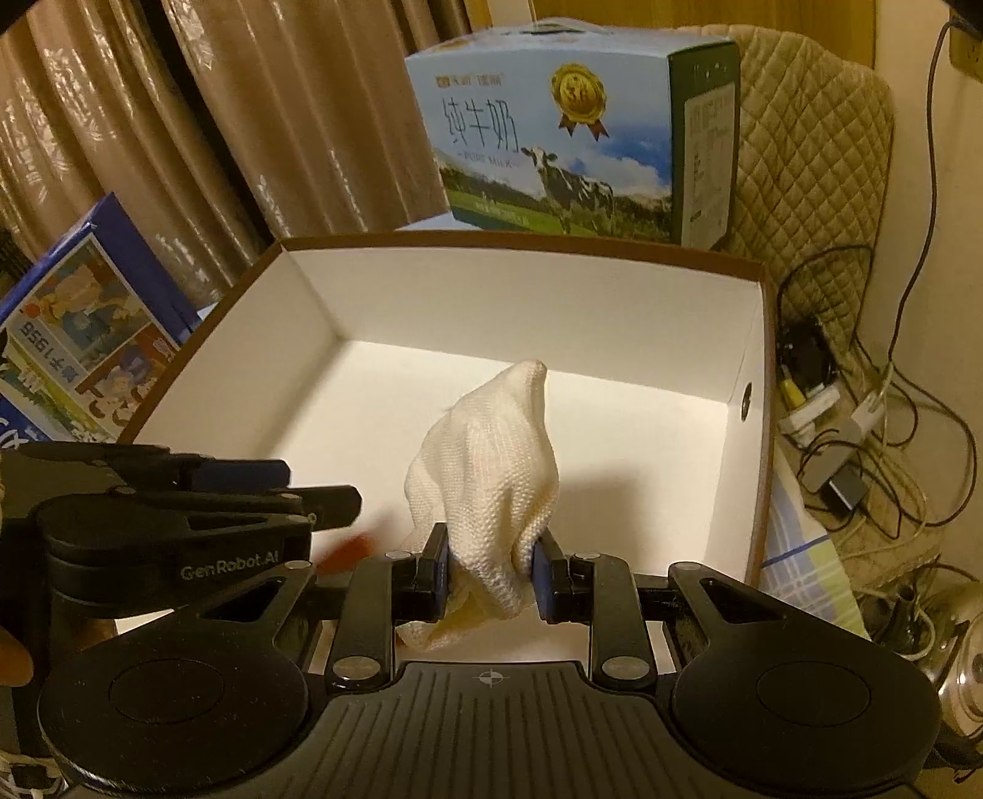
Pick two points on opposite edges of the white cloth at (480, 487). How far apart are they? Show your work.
True size ≈ 7.5 cm
Opposite edges: (476, 626), (484, 384)
Size in pixels = √((484 − 476)² + (626 − 384)²) = 242 px
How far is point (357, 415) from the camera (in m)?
0.352
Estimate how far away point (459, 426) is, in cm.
14.0
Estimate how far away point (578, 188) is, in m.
0.327
